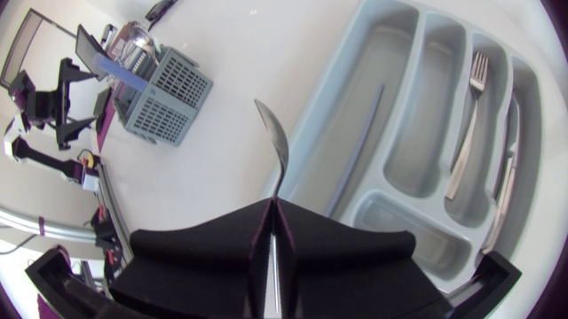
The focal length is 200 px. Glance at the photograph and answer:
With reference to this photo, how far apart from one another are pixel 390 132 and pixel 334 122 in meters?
0.085

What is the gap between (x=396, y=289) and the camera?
0.035 m

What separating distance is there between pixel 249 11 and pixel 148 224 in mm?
531

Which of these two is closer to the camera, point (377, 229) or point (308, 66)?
point (377, 229)

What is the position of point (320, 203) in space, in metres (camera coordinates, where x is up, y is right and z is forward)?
(-0.059, 0.049, 0.212)

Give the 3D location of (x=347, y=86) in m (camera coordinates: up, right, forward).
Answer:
(0.079, 0.089, 0.233)

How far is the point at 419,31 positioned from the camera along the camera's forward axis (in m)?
0.152

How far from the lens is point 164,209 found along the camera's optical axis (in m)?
0.329

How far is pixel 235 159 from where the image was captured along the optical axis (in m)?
0.282

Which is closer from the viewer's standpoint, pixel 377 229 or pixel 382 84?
pixel 377 229

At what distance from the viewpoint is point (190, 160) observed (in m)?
0.326

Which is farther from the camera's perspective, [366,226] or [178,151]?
[178,151]

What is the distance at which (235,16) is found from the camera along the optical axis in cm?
41.1

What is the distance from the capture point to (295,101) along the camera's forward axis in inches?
10.45

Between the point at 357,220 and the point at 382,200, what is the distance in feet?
0.096

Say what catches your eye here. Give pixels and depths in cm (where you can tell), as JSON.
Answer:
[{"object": "spoon", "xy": [277, 145]}, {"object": "basket", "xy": [169, 101], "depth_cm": 28.5}, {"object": "fork", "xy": [478, 85]}, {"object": "organizer", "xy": [390, 61], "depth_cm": 21.6}]

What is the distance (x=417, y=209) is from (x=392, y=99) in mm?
132

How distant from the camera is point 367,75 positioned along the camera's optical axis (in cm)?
22.6
